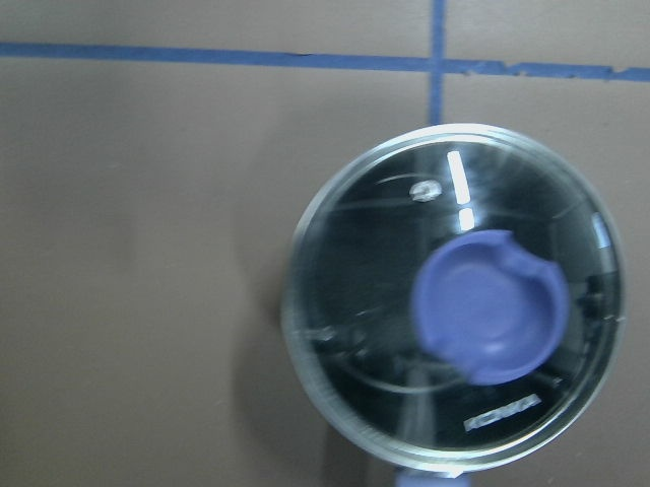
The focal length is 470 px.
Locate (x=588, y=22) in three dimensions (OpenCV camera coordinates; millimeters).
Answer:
(191, -162, 341)

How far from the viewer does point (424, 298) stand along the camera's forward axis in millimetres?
198

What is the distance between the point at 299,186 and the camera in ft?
1.093

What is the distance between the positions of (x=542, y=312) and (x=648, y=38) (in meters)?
0.269

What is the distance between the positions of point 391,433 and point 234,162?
204 millimetres

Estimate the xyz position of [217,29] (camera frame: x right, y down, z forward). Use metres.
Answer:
(-0.076, -0.152, 0.331)

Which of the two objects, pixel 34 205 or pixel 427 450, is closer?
pixel 427 450

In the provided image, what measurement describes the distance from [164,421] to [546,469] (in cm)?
27.3

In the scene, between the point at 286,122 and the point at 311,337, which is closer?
the point at 311,337

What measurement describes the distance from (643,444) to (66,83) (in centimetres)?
48.4

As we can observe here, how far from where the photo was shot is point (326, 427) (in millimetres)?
333

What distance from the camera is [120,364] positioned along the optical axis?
328mm

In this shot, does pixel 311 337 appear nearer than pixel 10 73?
Yes

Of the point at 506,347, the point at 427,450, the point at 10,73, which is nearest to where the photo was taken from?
the point at 506,347

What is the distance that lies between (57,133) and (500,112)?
31.2cm

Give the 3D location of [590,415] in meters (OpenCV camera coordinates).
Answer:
(0.190, 0.122, 0.338)

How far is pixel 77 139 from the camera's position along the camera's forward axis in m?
0.328

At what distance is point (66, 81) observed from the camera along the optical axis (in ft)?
1.074

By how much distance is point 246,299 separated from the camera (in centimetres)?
33.1

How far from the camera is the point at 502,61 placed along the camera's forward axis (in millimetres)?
339

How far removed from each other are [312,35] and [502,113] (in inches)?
5.76

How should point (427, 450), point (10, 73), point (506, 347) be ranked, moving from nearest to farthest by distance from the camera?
point (506, 347), point (427, 450), point (10, 73)

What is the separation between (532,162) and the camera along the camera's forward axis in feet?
0.851
